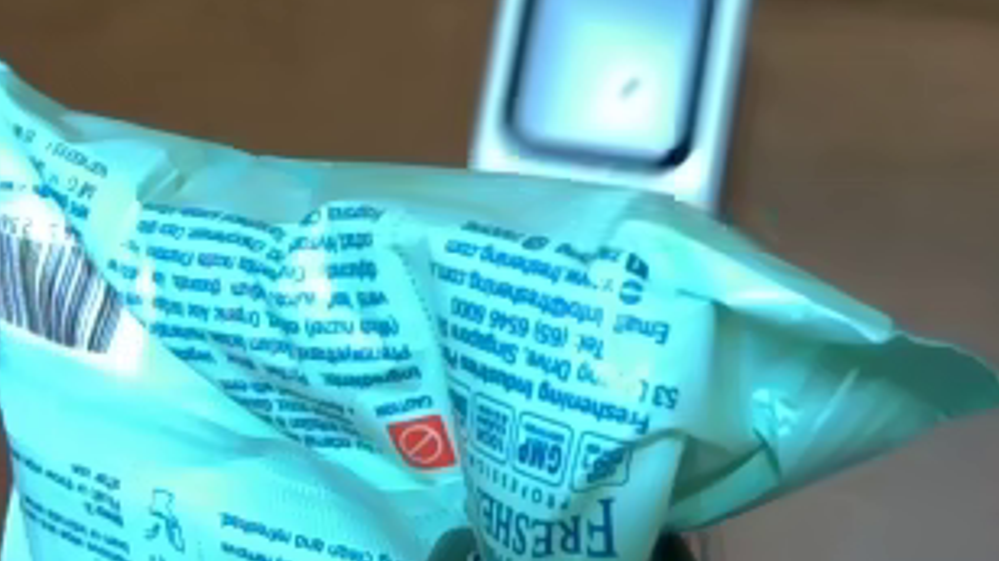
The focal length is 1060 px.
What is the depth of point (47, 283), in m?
0.105
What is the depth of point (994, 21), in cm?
46.0
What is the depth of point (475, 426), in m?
0.082
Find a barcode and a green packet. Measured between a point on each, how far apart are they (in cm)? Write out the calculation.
Barcode: at (56, 299), depth ≈ 10.5 cm
Green packet: at (345, 358), depth ≈ 9.2 cm
Gap across the image ≈ 3.2 cm
Depth gap = 10.5 − 9.2 = 1.3 cm
Total distance = √(gap across the image² + depth gap²) = √(3.2² + 1.3²) = 3.5 cm
